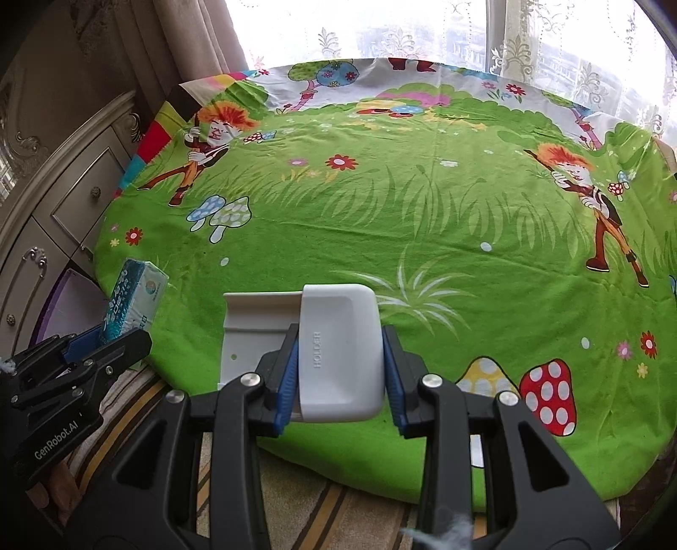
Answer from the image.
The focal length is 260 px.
In this image, the depth of the white plastic holder at x=338, y=350 is roughly 100 mm.
Between pixel x=467, y=222 and pixel x=235, y=203, the one more in the foreground is pixel x=467, y=222.
The camera is separated from pixel x=313, y=307 by 111 mm.
Looking through the camera, pixel x=163, y=183 is about 329 mm away.
The depth of pixel x=555, y=268 is 170 mm.
In the comparison between pixel x=201, y=186 and pixel x=119, y=279, the closer to the camera is pixel x=119, y=279.
